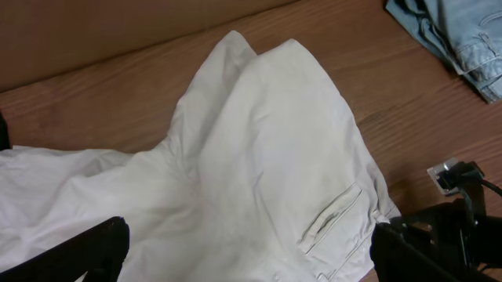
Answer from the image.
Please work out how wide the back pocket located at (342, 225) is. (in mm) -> 80mm.
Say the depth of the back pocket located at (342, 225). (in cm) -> 41.6cm.
